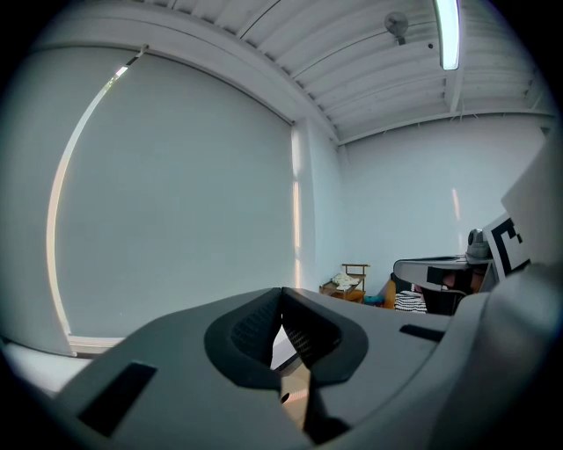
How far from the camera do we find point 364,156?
6.827 feet

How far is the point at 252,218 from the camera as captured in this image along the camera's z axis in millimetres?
1127

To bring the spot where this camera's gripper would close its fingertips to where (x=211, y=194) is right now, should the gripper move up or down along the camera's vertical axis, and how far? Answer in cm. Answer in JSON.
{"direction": "up", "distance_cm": 26.3}

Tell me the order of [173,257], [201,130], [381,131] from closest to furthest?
[173,257], [201,130], [381,131]

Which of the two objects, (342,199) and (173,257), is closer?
(173,257)

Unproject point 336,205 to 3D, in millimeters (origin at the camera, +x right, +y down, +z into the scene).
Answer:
(802, -275, 1885)

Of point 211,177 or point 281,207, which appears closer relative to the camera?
point 211,177

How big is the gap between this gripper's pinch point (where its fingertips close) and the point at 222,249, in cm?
93.4

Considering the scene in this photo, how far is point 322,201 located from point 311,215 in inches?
11.05

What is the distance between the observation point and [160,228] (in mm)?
632

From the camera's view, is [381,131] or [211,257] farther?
[381,131]

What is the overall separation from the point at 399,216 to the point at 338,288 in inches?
61.33

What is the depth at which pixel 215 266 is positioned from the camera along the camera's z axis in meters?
0.87

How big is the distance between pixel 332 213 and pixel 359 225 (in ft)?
2.54

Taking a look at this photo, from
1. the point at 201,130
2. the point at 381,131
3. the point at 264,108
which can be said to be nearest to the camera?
the point at 201,130

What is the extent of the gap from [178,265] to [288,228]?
3.512 ft

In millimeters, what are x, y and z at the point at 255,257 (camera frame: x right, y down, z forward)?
(-235, 300, 1127)

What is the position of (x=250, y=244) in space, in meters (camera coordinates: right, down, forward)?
(-0.271, 0.178, 1.096)

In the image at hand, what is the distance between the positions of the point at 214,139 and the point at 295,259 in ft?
4.70

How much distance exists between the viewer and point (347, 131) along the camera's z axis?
6.846ft

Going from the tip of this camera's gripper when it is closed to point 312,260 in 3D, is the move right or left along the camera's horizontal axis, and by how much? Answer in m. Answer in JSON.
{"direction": "right", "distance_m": 0.313}

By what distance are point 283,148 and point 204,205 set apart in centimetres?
117.1

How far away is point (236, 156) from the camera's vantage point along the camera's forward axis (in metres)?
1.03

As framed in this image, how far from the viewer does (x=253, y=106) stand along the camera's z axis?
118.1 cm

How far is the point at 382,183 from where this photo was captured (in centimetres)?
188.3

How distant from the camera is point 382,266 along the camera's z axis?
5.888ft

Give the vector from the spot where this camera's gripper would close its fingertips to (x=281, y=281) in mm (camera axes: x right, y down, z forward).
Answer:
(-23, 556, 1217)
